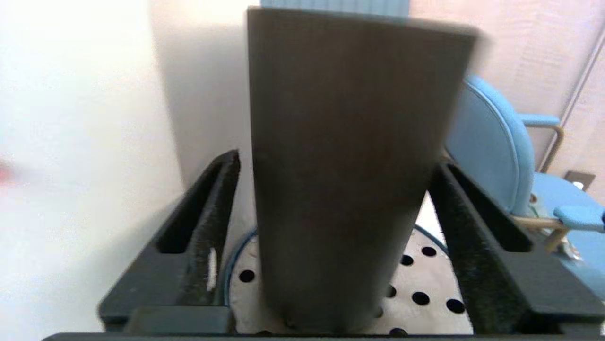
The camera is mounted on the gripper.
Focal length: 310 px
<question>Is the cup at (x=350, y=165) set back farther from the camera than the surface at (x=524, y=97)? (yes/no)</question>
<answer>no</answer>
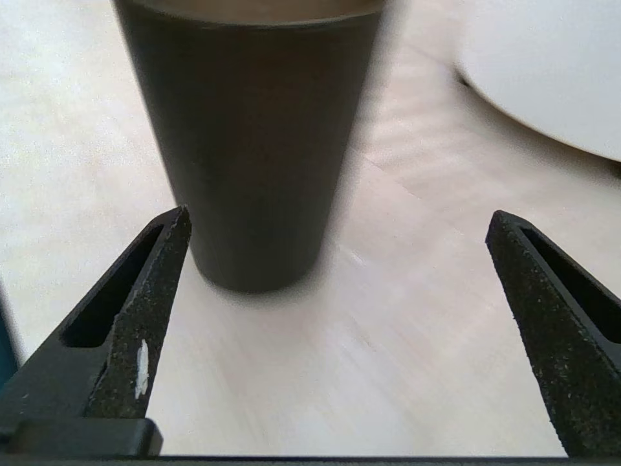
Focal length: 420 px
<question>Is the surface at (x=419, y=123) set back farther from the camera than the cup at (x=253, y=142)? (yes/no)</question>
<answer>yes</answer>
